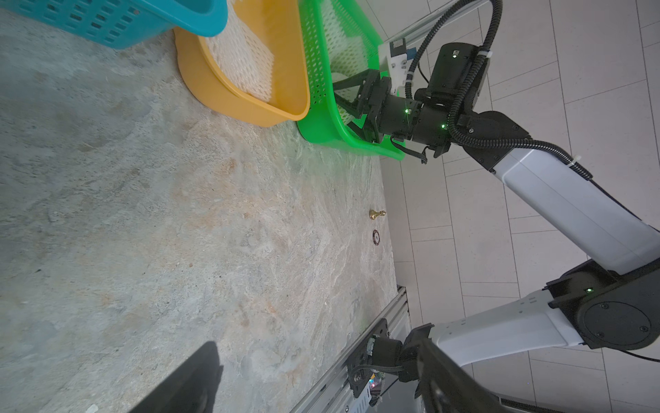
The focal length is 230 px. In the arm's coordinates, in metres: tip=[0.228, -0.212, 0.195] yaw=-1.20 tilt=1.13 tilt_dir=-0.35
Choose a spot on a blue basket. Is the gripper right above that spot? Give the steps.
Blue basket: at (115, 23)
Spot straight below the gripper: (149, 317)
Offset right in the picture ≈ -0.072 m
Offset up in the picture ≈ 0.193 m
Picture right, in the arm's axes = (cos(yaw), sin(yaw)) = (cos(-1.20), sin(-1.20)) = (0.362, -0.932)
Picture up, in the arm's axes = (-sin(yaw), cos(yaw)) = (0.932, 0.362)
Move = offset right × picture right + offset up × picture up = -0.072 × (0.362, -0.932) + 0.193 × (0.932, 0.362) = (0.154, 0.137) m
Target = tip + move = (0.228, -0.212) + (0.154, 0.137) = (0.382, -0.075) m
Length of the move = √(0.154² + 0.137²) = 0.206 m
Lined up (within 0.02 m)? 0.206 ≥ 0.02, so no
